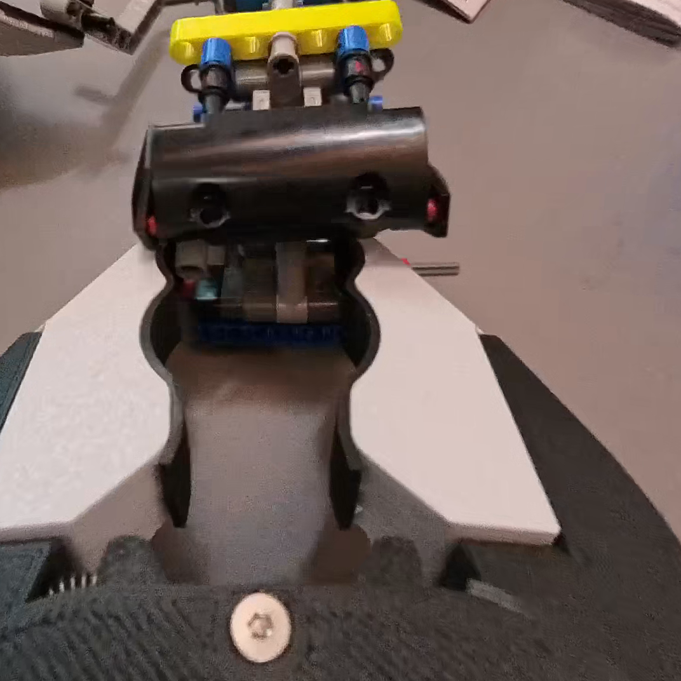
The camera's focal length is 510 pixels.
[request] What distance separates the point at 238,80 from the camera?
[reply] 11.6 centimeters
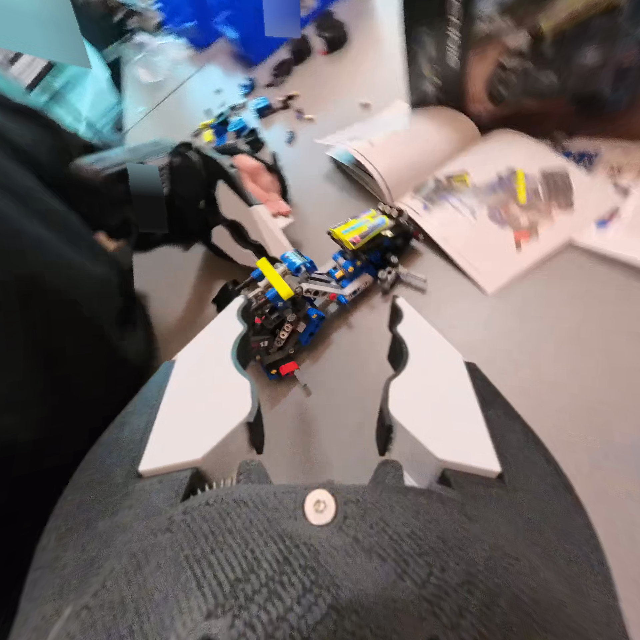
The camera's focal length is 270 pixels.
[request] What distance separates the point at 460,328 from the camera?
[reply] 19.6 centimeters
